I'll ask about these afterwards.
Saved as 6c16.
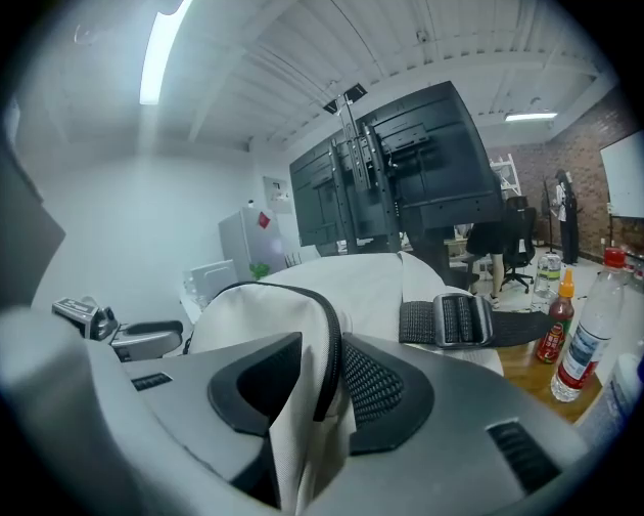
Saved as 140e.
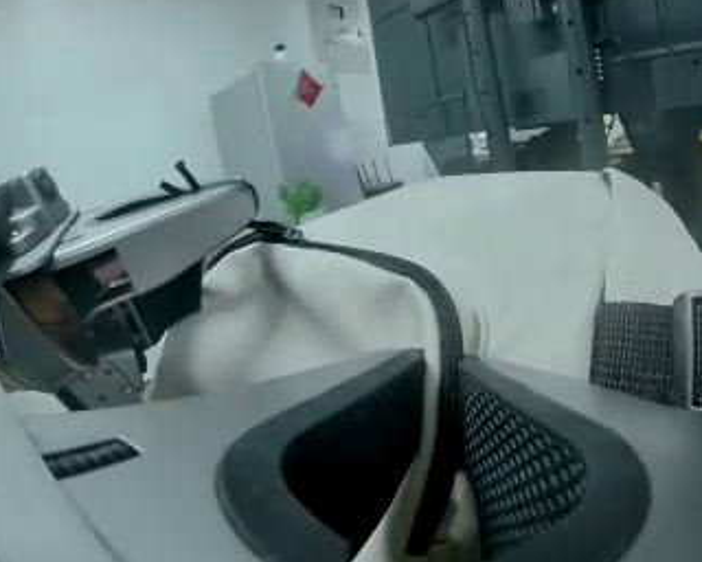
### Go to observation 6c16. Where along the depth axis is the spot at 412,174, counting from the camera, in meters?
0.59 m

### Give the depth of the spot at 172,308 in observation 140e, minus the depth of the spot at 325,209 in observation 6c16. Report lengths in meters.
-0.77 m

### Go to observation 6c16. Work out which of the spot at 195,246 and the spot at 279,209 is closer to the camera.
The spot at 195,246

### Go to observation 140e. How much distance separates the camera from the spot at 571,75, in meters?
0.42 m

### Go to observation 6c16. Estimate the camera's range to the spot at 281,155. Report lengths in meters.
2.39 m

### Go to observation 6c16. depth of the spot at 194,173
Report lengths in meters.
1.50 m

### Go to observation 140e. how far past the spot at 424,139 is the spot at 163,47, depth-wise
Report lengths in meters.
0.64 m

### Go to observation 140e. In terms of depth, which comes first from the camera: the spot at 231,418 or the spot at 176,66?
The spot at 231,418

